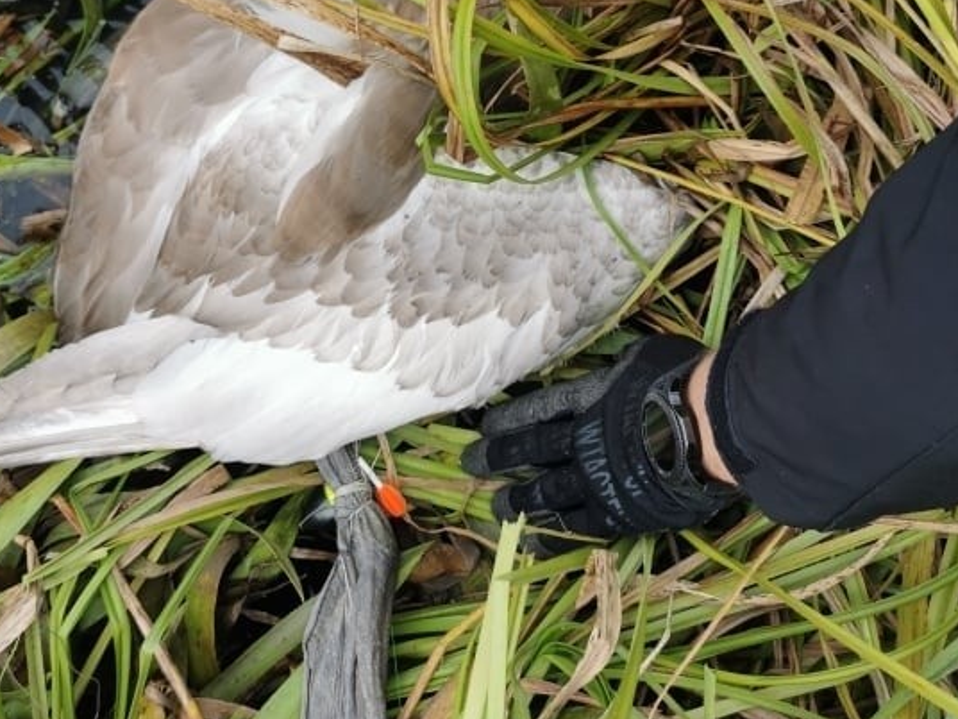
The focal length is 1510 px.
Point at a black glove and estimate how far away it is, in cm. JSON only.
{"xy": [605, 448], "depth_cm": 112.0}
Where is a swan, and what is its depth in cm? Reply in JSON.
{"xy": [319, 235], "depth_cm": 108.3}
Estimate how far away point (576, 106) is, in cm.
111.3
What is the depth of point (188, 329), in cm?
113.9
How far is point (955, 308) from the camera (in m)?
0.863
